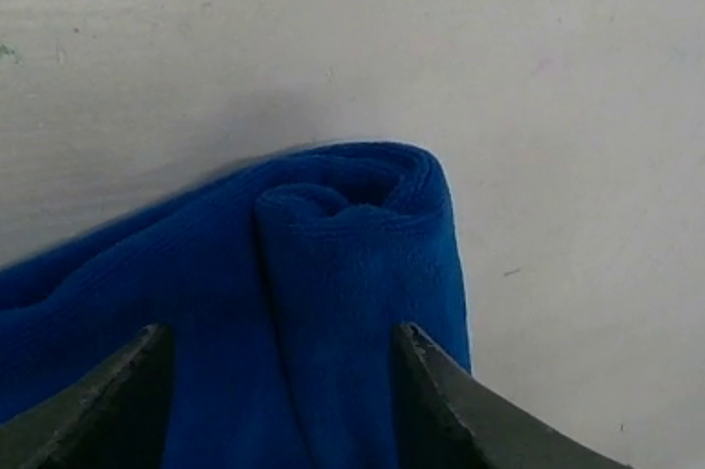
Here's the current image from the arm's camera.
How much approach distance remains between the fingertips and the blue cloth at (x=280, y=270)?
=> Around 1.5 inches
